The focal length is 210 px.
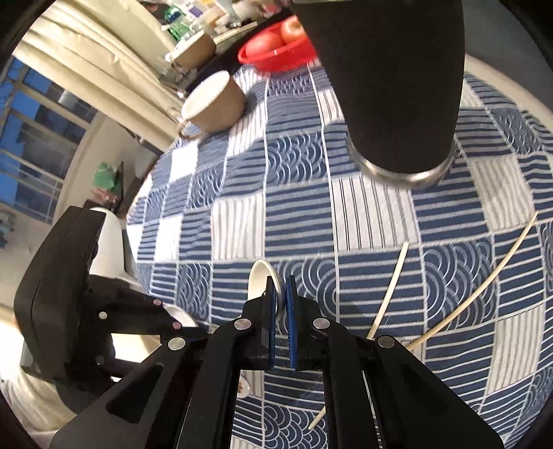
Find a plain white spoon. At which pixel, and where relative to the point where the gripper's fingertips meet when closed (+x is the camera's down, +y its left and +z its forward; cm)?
(243, 384), offset (12.8, 3.6, 5.1)

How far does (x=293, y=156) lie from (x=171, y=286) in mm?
241

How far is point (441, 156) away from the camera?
13.0cm

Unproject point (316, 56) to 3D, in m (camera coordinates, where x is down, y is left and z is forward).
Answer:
(-0.294, -0.067, 0.267)

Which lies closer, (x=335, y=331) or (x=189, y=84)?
(x=335, y=331)

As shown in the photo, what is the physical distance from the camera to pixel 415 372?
46 mm

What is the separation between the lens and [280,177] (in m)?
0.232

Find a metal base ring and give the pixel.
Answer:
(404,177)

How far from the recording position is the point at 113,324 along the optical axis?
0.115 meters

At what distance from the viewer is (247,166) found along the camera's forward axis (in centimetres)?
26.1

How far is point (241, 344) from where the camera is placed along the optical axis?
0.069 metres

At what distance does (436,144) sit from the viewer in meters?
0.115

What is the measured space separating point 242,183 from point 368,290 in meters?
0.186

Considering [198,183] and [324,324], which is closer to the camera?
[324,324]

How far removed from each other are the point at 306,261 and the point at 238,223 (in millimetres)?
94

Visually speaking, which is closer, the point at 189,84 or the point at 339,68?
the point at 339,68

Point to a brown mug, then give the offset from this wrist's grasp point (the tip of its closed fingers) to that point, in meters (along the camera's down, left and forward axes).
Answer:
[214,103], offset (-0.216, 0.088, 0.126)

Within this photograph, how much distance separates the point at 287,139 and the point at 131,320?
0.815ft

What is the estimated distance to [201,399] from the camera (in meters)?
0.042

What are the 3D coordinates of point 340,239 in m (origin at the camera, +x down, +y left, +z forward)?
(0.009, -0.056, 0.182)
